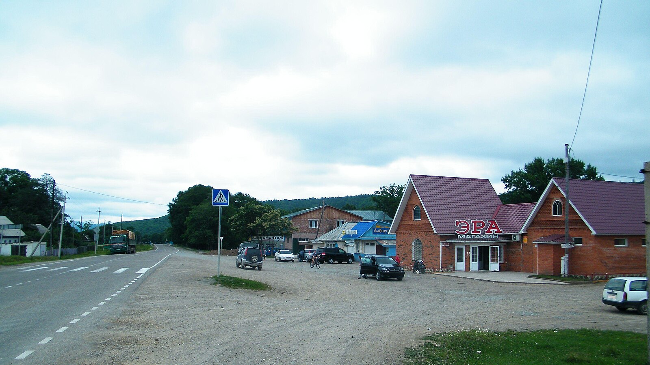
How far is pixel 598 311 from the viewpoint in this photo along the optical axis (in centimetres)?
1703

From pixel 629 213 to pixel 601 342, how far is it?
27.3 meters

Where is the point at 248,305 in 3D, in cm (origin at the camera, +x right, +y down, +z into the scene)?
(-264, 421, 1541)

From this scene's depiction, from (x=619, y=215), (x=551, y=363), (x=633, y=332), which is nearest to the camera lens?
(x=551, y=363)

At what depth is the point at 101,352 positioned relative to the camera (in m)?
8.27

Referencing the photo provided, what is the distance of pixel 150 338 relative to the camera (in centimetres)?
955

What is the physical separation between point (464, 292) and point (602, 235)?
1339 centimetres

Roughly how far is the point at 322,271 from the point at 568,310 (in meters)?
23.5

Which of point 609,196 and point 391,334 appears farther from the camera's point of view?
point 609,196

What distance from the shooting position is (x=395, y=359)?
344 inches

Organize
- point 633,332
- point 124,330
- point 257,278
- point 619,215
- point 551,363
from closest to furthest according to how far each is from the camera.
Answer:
point 551,363
point 124,330
point 633,332
point 257,278
point 619,215

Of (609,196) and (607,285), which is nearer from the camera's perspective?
(607,285)

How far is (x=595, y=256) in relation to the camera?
30.2 metres

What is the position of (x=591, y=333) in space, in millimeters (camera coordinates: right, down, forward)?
(6885, 3896, 11602)

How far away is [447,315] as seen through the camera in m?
15.2

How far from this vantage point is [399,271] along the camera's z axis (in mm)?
29641

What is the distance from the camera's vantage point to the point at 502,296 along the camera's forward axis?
21453 mm

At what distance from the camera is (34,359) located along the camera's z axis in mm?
7594

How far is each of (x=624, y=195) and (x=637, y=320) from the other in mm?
23113

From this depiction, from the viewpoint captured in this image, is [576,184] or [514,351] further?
[576,184]

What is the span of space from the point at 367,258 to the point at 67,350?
81.4ft

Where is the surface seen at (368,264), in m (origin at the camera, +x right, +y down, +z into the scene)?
(3.01, 5.69, 31.27)

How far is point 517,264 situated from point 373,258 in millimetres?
13588
